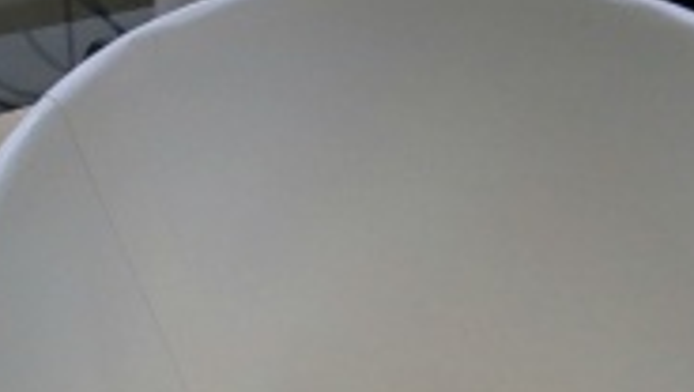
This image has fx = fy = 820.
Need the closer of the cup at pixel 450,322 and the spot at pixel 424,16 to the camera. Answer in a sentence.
Between the cup at pixel 450,322 and the spot at pixel 424,16, the lens is nearest to the spot at pixel 424,16.
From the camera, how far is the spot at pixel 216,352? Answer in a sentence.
The image puts the spot at pixel 216,352 at a depth of 11 centimeters.
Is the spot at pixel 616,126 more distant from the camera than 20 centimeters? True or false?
False.
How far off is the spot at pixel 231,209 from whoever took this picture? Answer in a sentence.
The range from the camera to the spot at pixel 231,209 is 10 centimeters.
